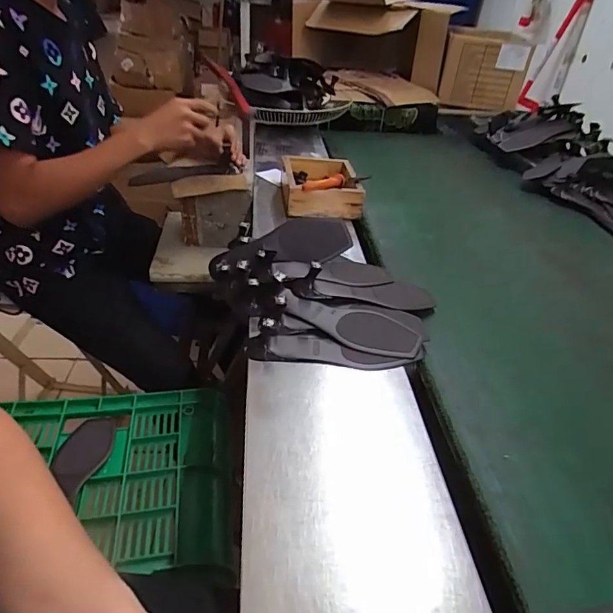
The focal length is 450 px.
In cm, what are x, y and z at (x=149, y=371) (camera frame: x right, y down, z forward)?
(-34.5, 14.4, 99.6)

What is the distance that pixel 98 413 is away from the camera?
762 mm

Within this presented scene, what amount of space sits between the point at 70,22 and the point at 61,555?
1.024 meters

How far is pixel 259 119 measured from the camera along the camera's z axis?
1.358 meters

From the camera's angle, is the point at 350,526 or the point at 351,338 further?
the point at 351,338

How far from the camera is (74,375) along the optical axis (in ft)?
5.502

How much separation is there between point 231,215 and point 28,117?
1.306ft

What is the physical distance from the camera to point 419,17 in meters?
1.818

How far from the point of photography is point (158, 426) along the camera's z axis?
0.770m

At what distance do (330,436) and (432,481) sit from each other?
0.110 meters

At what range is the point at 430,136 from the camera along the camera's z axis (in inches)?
70.74

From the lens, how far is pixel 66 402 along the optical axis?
0.760 m

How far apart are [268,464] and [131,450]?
1.185 ft

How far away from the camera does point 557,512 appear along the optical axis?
1.494 ft

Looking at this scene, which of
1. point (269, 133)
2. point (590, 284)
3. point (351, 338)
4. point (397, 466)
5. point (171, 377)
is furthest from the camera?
point (269, 133)

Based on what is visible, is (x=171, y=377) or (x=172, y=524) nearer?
(x=172, y=524)

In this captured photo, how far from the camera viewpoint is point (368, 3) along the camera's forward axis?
1866mm

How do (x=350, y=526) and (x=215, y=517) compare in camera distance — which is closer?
(x=350, y=526)

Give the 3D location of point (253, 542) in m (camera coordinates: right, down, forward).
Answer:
(-0.045, 0.203, 0.390)

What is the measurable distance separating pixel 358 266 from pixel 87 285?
57.0 cm

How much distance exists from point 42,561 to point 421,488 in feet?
1.034

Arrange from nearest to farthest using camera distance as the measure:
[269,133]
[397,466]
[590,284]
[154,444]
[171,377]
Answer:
[397,466] < [154,444] < [590,284] < [171,377] < [269,133]

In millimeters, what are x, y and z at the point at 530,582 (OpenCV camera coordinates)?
(196, 242, 397)
